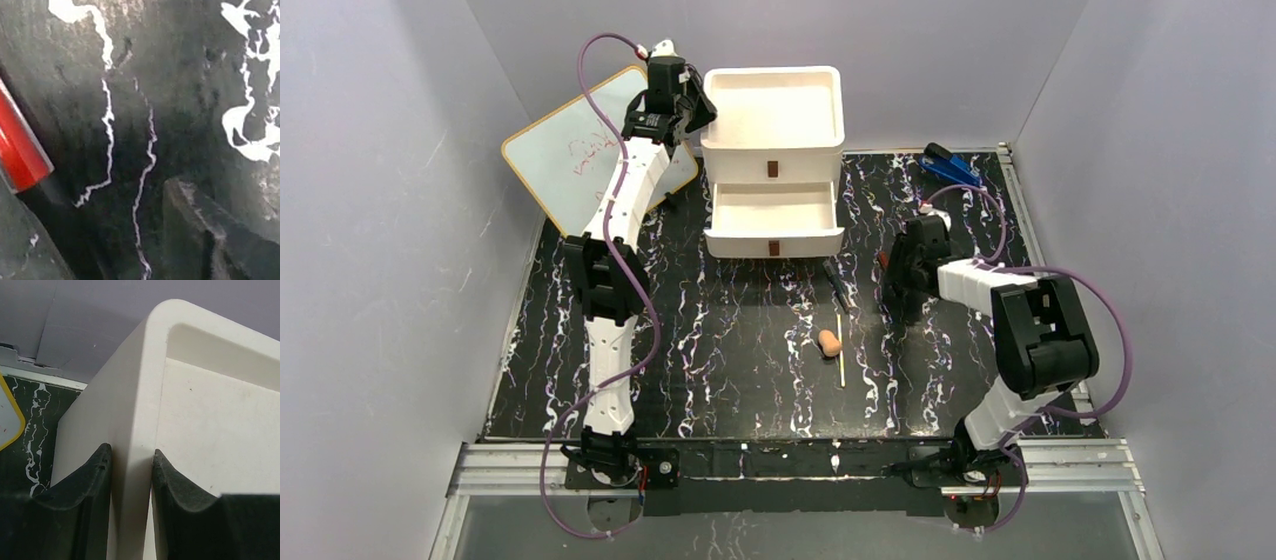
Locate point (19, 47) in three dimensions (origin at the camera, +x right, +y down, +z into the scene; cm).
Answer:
(-3.5, -2.6, 14.9)

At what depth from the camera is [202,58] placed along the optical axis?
14.6 cm

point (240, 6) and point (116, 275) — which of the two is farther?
point (116, 275)

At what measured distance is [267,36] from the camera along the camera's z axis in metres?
0.143

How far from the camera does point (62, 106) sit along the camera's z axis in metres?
0.152

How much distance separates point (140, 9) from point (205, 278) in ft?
0.284

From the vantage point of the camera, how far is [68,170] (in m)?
0.157

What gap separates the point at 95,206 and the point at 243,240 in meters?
0.070

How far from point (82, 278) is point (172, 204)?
0.051 m

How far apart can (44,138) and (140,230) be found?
0.039 m

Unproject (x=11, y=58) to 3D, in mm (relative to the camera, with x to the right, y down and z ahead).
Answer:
(-37, -23, 150)

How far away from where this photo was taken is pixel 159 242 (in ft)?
0.313

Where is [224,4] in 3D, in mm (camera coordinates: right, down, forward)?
(22, -36, 142)

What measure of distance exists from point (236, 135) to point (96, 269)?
57mm

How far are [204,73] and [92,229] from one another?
5.7 centimetres

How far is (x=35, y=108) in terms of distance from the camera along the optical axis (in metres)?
0.153

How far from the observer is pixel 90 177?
15.7 cm

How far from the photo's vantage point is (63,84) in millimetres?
151

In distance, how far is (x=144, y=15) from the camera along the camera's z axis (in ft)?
0.475
